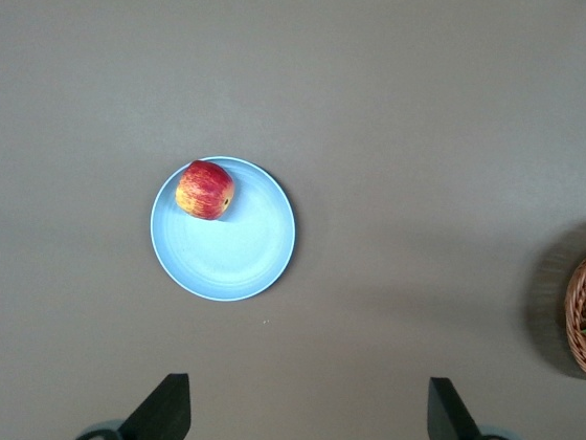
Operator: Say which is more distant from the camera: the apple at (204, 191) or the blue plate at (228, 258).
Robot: The blue plate
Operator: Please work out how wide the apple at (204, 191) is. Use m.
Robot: About 0.067 m
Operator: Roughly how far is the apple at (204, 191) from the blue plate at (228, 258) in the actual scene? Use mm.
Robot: About 117 mm
